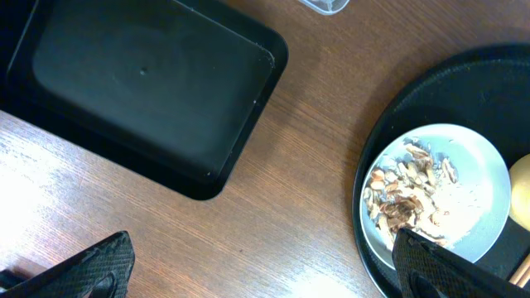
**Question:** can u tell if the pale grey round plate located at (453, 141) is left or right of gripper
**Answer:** That's right.

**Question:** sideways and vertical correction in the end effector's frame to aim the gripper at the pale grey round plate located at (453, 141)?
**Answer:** The in-plane displacement from the gripper axis to the pale grey round plate located at (453, 141) amounts to 22.7 cm to the right and 6.0 cm down.

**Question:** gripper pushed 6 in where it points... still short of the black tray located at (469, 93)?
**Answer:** yep

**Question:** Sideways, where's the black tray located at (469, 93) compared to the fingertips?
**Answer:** Roughly 25.0 cm to the right for the black tray located at (469, 93).

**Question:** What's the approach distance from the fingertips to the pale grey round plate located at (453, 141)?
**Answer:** The pale grey round plate located at (453, 141) is 22.3 cm ahead.

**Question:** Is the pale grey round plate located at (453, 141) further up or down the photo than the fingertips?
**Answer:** In the photo, the pale grey round plate located at (453, 141) appears further up.

